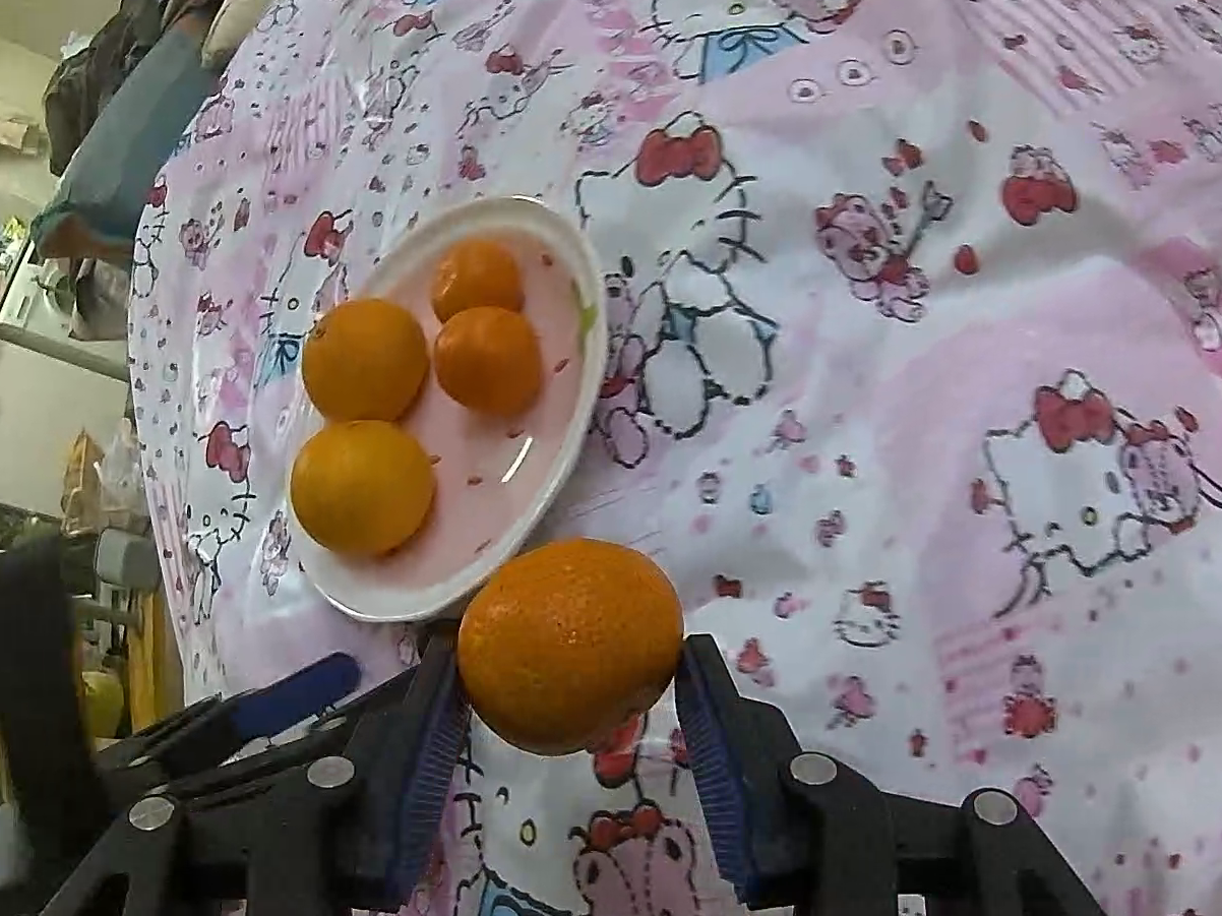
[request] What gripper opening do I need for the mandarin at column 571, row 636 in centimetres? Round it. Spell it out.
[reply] Four centimetres
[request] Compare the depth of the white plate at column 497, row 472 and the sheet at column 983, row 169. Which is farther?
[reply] The white plate
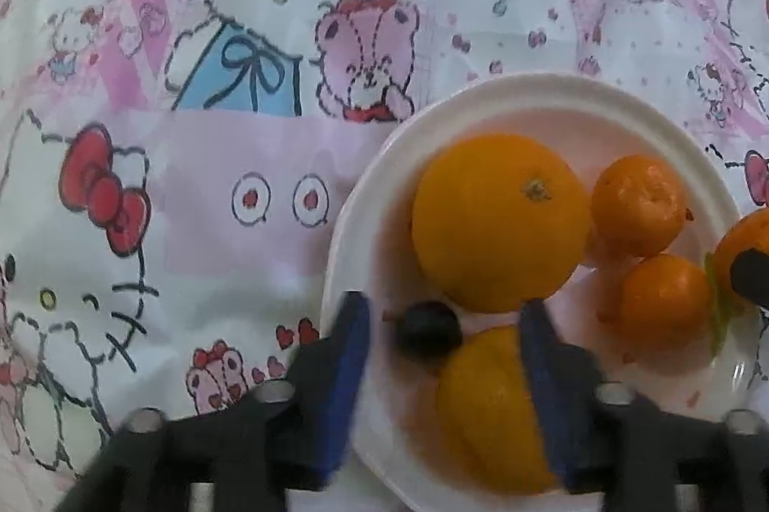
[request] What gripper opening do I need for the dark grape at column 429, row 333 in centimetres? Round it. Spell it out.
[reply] Two centimetres
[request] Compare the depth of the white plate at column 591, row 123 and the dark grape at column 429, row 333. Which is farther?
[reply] The white plate
